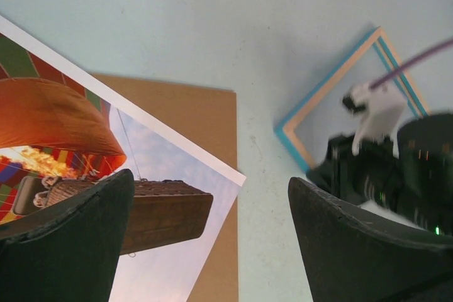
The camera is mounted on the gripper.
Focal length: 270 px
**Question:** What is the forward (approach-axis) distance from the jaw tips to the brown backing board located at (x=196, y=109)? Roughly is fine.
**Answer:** roughly 203 mm

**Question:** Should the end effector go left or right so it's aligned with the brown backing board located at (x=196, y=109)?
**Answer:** left

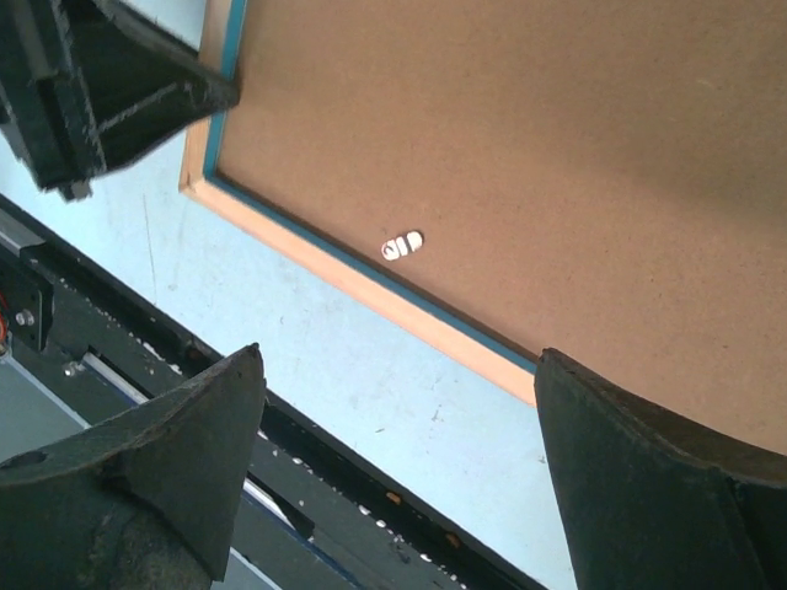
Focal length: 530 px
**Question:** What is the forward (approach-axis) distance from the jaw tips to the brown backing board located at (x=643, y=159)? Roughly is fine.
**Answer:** roughly 85 mm

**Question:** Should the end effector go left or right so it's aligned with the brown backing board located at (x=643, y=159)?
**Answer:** right

